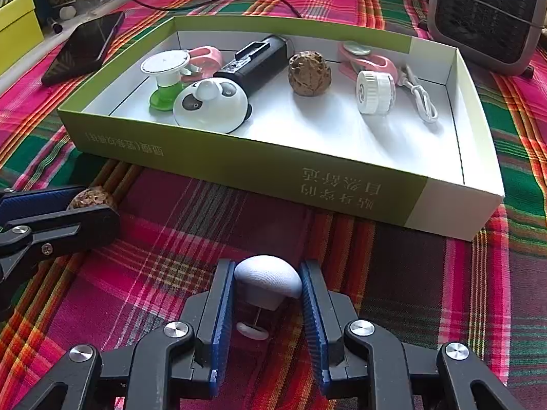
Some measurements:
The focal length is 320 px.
[INFO] the pink clip located at (205,59) range from camera: 21 cm
[INFO] the walnut located at (310,75) grasp width: 3 cm
[INFO] the green-and-white cardboard box depth from viewpoint: 12 cm
